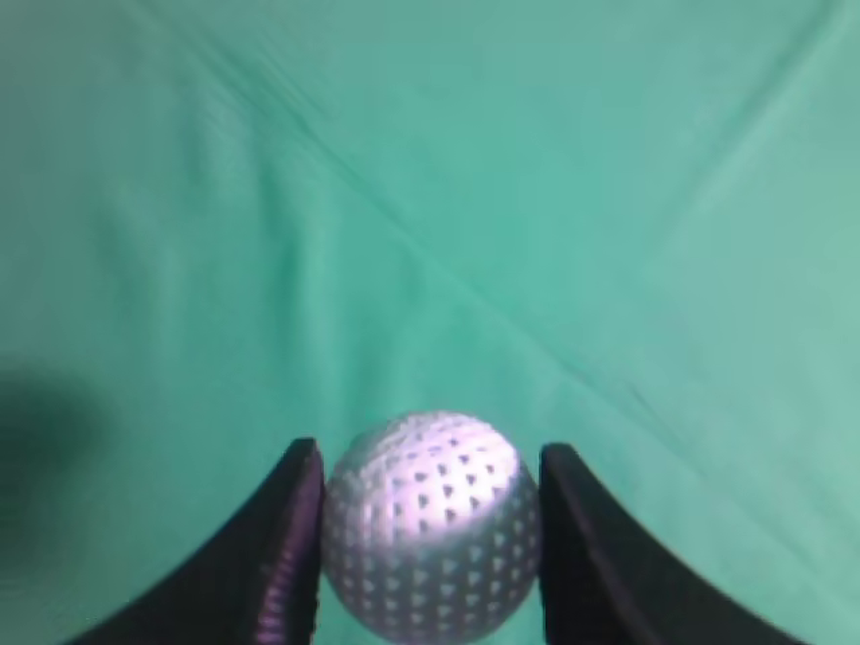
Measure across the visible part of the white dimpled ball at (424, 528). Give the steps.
Actual size ≈ 3.4 cm
Edges: (324, 528), (539, 528)
Size in pixels = 539 − 324 = 215 px
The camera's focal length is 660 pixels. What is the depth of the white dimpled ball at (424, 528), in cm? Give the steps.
Distance = focal length × actual size ÷ size in pixels = 660 × 3.4 ÷ 215 = 10.4 cm
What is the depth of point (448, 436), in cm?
11.0
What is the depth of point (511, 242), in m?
0.305
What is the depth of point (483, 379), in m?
0.300
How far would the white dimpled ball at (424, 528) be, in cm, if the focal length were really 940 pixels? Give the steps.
Distance = focal length × actual size ÷ size in pixels = 940 × 3.4 ÷ 215 = 14.9 cm
